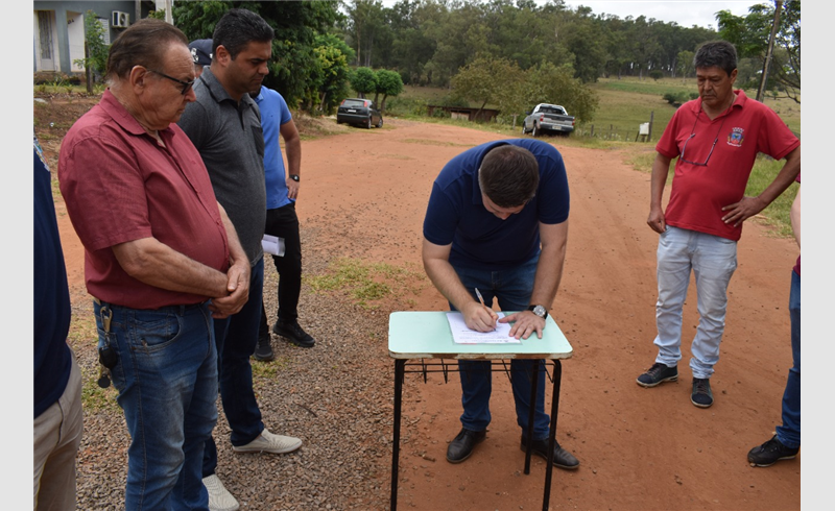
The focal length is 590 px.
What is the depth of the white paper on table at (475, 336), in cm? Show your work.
Edge pixels: (451, 337), (519, 340)
Physical size ≈ 30.2 cm
Size in the image = √((519 − 451)² + (340 − 337)²) = 68 px
Distance = focal length × physical size / size in the image = 590 × 30.2 / 68 = 262.0 cm
